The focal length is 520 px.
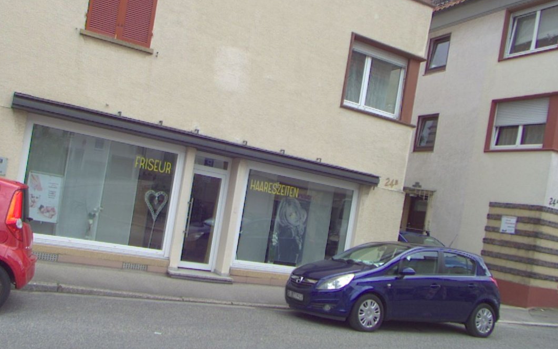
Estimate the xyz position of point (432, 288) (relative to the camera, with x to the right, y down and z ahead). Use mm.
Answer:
(2470, 1807, 8723)

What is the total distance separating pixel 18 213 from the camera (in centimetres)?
577

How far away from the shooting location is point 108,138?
9708 millimetres

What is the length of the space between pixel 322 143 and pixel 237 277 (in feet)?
11.5

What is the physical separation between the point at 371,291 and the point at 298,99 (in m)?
4.95

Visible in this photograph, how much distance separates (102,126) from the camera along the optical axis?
366 inches

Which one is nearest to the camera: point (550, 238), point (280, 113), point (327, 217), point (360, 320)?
point (360, 320)

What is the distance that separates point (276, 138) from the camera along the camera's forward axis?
11.4 meters

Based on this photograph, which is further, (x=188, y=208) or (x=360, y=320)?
(x=188, y=208)

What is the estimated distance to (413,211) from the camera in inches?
809

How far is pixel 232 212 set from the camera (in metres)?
10.9

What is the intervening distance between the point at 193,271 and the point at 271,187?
2.56 meters

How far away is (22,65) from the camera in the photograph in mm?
8830

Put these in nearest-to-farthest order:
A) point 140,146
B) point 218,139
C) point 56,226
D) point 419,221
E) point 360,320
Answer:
point 360,320 → point 56,226 → point 140,146 → point 218,139 → point 419,221

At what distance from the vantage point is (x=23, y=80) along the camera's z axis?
349 inches

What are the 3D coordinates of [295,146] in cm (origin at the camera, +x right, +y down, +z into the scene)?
(34, -59, 1166)

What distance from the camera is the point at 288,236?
39.5ft

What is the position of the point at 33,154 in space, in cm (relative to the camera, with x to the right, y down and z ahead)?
(-457, -37, 923)

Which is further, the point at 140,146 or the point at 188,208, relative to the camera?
the point at 188,208

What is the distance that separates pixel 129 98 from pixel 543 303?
1311 cm

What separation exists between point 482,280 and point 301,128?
15.5ft

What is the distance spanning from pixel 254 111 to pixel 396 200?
170 inches

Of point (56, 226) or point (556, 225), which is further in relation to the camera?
point (556, 225)
